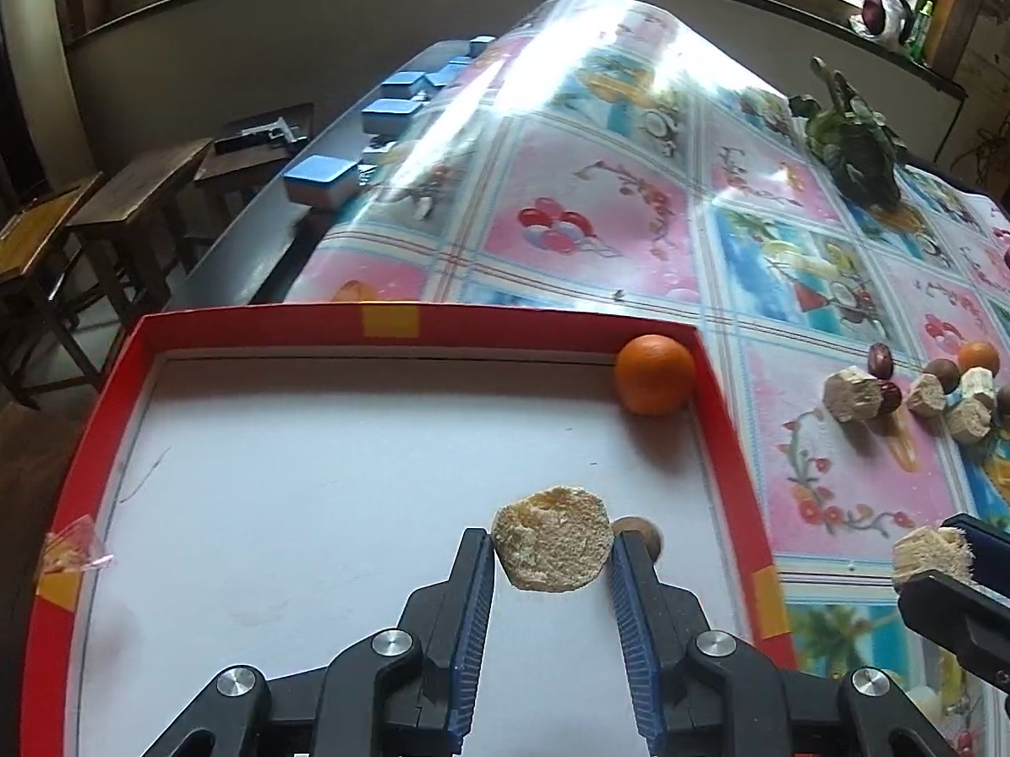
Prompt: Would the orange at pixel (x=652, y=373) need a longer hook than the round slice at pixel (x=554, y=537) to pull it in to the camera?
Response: yes

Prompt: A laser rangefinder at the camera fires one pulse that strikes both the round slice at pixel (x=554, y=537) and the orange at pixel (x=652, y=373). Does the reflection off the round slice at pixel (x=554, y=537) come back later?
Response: no

